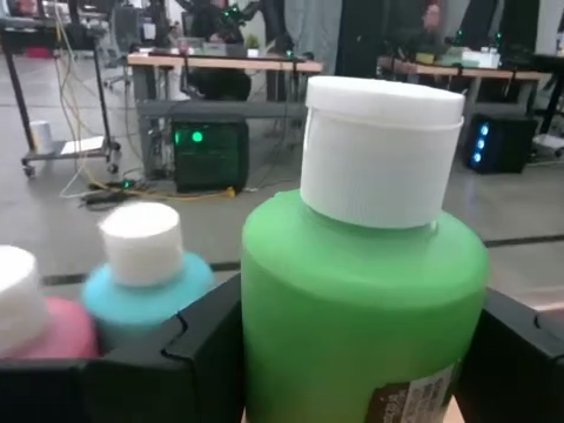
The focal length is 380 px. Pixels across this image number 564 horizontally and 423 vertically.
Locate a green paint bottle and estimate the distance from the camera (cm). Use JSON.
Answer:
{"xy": [364, 307], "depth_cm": 5.8}

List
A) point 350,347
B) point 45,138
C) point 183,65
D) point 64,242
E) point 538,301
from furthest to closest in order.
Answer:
point 45,138, point 183,65, point 64,242, point 538,301, point 350,347

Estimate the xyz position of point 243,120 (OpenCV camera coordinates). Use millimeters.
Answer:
(-247, -604, 2563)

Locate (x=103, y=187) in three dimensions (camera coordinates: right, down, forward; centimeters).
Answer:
(-117.7, -16.0, 263.2)

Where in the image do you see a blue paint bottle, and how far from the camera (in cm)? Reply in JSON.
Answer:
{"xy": [147, 276], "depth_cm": 14.7}

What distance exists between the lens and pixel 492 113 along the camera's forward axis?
305.3 cm

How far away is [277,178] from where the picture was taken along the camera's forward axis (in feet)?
9.594

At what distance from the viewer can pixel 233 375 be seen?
0.078 m

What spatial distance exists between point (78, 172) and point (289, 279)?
316.7 centimetres

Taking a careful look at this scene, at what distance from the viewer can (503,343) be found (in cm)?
6.6

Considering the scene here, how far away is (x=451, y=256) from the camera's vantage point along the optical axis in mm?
65

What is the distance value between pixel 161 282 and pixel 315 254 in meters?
0.103

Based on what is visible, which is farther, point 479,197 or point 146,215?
point 479,197

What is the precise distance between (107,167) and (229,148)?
99.5 centimetres

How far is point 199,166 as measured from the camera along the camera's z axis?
8.647 feet

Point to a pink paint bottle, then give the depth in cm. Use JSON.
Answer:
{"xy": [6, 317], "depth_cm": 11.3}

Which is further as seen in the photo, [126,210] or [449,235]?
[126,210]

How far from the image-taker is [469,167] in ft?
10.547

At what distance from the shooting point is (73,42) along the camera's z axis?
8.258 feet

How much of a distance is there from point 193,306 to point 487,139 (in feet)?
11.290
